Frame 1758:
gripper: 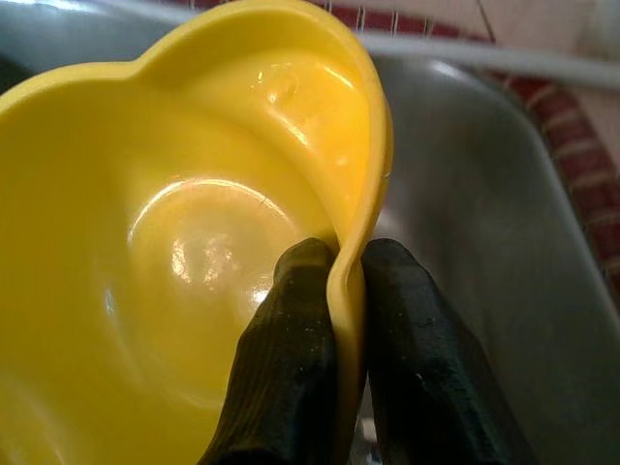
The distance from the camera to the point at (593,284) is 14.0 cm.
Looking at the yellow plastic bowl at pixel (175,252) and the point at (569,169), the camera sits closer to the yellow plastic bowl at pixel (175,252).
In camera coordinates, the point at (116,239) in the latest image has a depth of 12.2 cm.
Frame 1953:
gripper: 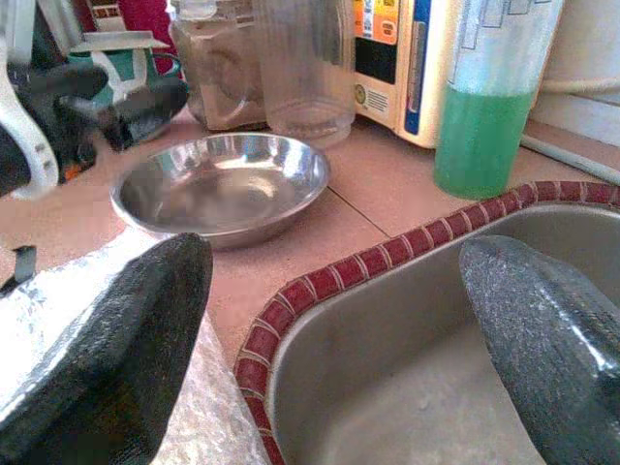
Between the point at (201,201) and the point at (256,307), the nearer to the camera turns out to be the point at (256,307).
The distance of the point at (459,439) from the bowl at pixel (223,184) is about 29.3 cm.
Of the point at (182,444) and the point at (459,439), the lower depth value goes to the point at (182,444).
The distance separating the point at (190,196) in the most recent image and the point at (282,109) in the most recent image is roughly 13.9 cm.
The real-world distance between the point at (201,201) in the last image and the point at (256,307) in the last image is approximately 13.5 cm.
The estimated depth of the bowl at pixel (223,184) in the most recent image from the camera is 35.3 cm.
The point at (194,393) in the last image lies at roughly 16.4 cm from the camera.
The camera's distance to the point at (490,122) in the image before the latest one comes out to 20.3 cm.
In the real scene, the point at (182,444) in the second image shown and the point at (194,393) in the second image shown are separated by 2.2 cm, point to point.
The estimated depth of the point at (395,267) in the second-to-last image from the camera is 7.1 cm.
